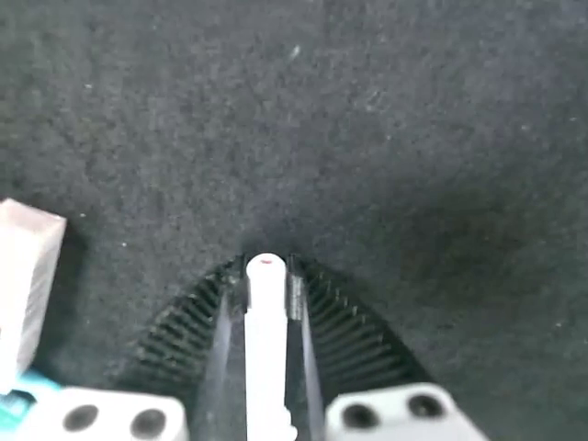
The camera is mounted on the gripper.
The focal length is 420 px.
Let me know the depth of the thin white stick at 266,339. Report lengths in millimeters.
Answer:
About 130 mm.
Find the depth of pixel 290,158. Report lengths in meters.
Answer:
About 0.106 m.
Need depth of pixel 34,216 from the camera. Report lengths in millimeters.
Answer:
About 117 mm.
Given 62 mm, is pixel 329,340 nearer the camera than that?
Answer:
No.
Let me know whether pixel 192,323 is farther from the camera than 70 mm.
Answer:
Yes.
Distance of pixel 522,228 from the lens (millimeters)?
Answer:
About 112 mm.
